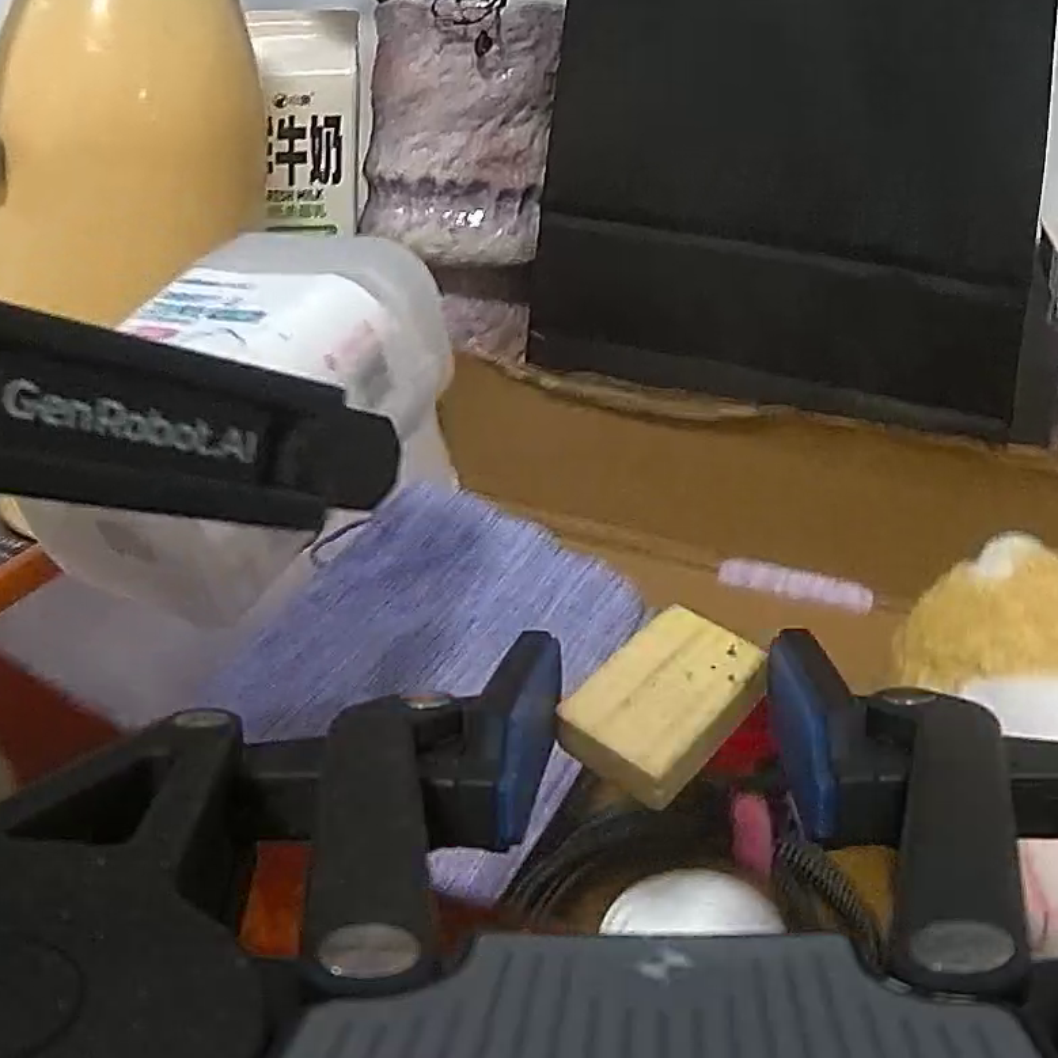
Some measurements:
If a depth image from this camera shows near things brighter, would the small yellow wooden block at (675, 690) appear brighter than the yellow plush toy?
yes

If the yellow plush toy were nudged slightly to the left from the camera's view, would the yellow plush toy and the lilac pouch end up further apart or closer together?
closer together

The arm must reach the small yellow wooden block at (675, 690), starting from the yellow plush toy; which direction across the image is that, left or right?
left

To focus on the small yellow wooden block at (675, 690) instead of the yellow plush toy, should a photographer set the lens nearer or farther?
nearer

After rotating the picture a whole turn, is the lilac pouch on the right or left of the small yellow wooden block at (675, 690)?
left

